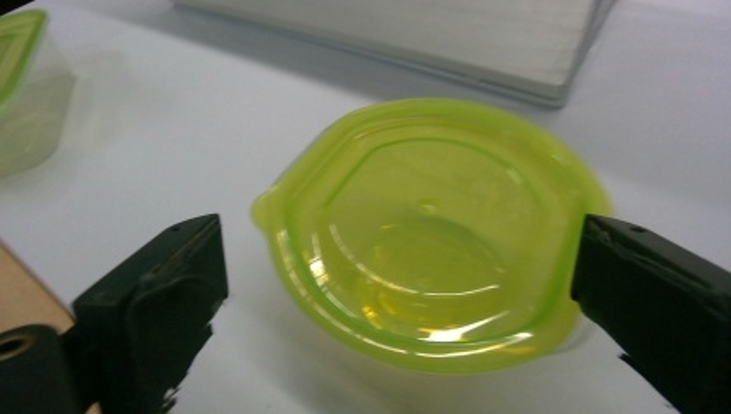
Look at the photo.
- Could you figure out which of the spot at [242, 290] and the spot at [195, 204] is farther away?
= spot at [195, 204]
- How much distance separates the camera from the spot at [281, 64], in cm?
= 30.1
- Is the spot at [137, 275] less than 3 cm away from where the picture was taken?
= No.
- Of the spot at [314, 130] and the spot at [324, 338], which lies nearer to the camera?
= spot at [324, 338]
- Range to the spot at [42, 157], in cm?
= 26.5
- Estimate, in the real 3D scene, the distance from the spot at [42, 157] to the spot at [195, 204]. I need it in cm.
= 14.0
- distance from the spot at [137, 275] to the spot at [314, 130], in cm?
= 19.5
